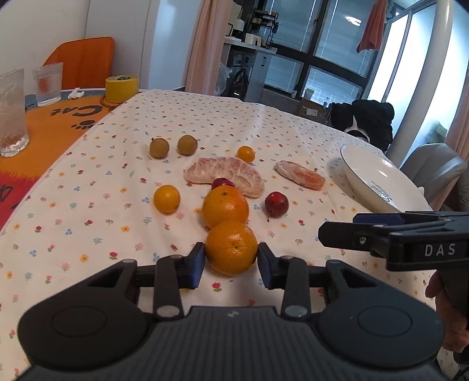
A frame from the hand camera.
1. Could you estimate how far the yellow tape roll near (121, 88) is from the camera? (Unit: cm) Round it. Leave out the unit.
38
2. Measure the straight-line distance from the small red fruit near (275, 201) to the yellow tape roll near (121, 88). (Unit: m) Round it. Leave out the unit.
0.40
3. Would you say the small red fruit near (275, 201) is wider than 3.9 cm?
no
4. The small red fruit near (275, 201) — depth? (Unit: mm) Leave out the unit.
213
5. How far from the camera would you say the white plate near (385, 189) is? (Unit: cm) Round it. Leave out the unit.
34
